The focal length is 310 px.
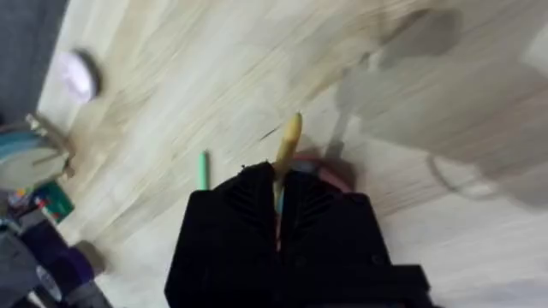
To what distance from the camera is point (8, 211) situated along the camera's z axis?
2.335ft

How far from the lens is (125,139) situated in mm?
502

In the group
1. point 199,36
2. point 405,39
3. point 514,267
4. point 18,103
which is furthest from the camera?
point 18,103

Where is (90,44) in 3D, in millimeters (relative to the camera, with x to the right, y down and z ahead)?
(-271, -153, 451)

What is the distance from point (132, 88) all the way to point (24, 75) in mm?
2985

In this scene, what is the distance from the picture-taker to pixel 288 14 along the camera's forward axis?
281 mm

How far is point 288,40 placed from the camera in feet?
0.956

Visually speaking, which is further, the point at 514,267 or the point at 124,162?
the point at 124,162

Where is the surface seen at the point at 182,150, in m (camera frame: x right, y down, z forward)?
(-0.132, 0.001, 0.436)

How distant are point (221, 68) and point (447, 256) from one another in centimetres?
29.6

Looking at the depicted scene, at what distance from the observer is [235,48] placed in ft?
1.069

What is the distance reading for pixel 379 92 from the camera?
0.878 feet

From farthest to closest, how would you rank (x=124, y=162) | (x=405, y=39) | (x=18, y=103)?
(x=18, y=103) → (x=124, y=162) → (x=405, y=39)

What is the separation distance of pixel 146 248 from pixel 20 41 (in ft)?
9.308

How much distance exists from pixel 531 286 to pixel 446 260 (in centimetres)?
6.4

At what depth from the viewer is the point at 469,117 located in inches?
9.44

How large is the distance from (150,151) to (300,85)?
287 mm

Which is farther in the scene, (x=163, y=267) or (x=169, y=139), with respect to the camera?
(x=163, y=267)

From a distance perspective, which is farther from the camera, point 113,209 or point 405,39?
point 113,209

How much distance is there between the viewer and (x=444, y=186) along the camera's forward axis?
0.270 meters

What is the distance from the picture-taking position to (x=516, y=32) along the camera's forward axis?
0.207m

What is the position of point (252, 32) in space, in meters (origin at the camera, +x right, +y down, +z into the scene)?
(-0.025, -0.116, 0.308)

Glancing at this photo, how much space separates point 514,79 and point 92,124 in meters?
0.579
